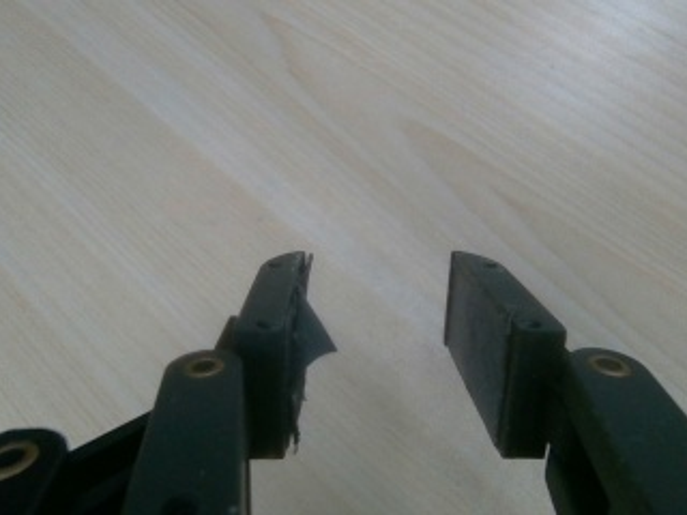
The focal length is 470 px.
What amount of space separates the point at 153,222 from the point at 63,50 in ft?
0.299

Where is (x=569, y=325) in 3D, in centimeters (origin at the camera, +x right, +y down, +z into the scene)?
(7.3, 2.2, 15.2)

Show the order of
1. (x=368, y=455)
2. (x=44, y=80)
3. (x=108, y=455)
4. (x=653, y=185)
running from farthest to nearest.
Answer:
(x=44, y=80) > (x=653, y=185) > (x=368, y=455) > (x=108, y=455)

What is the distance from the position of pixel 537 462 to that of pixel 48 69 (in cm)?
23.1

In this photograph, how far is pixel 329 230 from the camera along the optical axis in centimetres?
16.5

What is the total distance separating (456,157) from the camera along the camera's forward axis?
173 millimetres

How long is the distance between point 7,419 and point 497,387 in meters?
0.150

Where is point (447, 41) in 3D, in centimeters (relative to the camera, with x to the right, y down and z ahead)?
(4.2, -8.8, 18.9)

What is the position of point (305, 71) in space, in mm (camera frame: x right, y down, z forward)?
(-15, -74, 186)

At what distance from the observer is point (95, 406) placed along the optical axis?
0.146 m

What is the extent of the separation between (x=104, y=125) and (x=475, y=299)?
0.159m

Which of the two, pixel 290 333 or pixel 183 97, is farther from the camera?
pixel 183 97

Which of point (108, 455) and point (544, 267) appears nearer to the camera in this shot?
point (108, 455)

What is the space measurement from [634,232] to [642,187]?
18 mm

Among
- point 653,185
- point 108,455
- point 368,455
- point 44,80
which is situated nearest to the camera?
point 108,455

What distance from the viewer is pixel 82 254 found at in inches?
6.38

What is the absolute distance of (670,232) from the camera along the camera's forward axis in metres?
0.159

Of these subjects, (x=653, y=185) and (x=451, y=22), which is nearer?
(x=653, y=185)

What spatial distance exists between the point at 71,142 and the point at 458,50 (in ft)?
0.512

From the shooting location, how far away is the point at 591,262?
0.519ft

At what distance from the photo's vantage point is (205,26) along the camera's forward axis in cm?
19.3

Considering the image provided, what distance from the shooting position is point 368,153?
174mm

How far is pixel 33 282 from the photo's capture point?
6.25 inches
